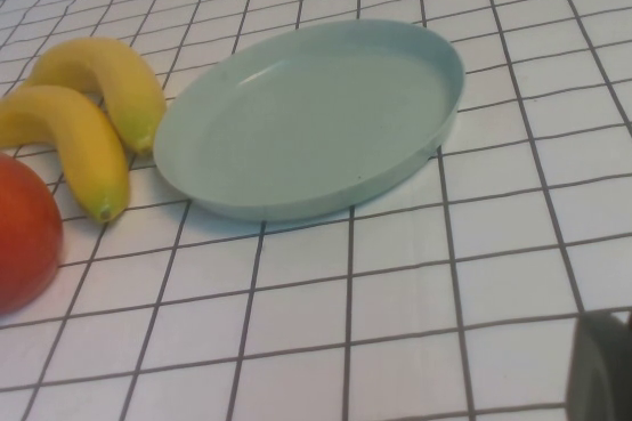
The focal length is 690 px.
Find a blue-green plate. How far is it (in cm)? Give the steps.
Location: (313, 120)
Edges: (157, 166), (463, 78)
Apparent size = √((463 - 157)² + (166 - 78)²) = 318 px
Real size ≈ 18.9 cm
Depth = focal length × real size / apparent size = 690 × 18.9 / 318 = 41.0 cm
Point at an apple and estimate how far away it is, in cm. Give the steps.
Location: (31, 231)
Edges: (31, 170), (31, 300)
Apparent size = 300 - 170 = 130 px
Real size ≈ 7.1 cm
Depth = focal length × real size / apparent size = 690 × 7.1 / 130 = 37.7 cm
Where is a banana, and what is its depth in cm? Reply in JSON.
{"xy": [54, 114], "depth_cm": 42.6}
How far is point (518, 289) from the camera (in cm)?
30.5
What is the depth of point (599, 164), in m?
0.358
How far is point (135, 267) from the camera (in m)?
0.375
